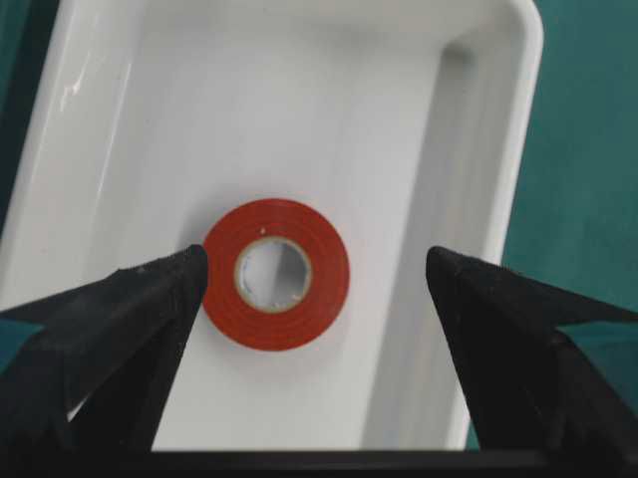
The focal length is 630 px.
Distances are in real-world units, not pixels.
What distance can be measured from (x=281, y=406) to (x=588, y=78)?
0.233m

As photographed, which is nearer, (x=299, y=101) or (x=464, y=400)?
(x=464, y=400)

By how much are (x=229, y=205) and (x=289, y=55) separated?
0.084 meters

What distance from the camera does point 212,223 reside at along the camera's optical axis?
325 millimetres

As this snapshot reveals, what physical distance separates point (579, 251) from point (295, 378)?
15.9 cm

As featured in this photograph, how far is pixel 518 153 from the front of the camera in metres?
0.289

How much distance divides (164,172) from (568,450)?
0.267 metres

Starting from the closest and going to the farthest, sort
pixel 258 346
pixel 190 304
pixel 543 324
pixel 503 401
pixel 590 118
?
pixel 543 324 < pixel 503 401 < pixel 190 304 < pixel 258 346 < pixel 590 118

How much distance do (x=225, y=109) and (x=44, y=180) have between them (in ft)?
0.315

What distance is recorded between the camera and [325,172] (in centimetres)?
32.7

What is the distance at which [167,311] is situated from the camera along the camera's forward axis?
13.6cm

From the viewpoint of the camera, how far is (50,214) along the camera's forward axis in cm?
29.9

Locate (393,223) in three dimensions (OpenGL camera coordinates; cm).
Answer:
(4.3, 0.5, -32.5)

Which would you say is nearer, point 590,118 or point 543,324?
point 543,324

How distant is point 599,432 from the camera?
8.8cm

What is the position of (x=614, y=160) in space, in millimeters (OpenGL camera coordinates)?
(158, 38, -327)

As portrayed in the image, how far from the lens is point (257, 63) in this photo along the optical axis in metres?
0.330

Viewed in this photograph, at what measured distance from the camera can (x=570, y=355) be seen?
0.093m

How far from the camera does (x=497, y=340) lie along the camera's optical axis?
0.121 metres

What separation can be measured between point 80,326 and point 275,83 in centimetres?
24.7

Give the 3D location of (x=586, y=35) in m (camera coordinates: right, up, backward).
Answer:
(0.145, 0.104, -0.331)

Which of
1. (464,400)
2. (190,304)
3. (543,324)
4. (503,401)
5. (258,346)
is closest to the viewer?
(543,324)

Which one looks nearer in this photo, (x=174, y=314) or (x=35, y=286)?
(x=174, y=314)
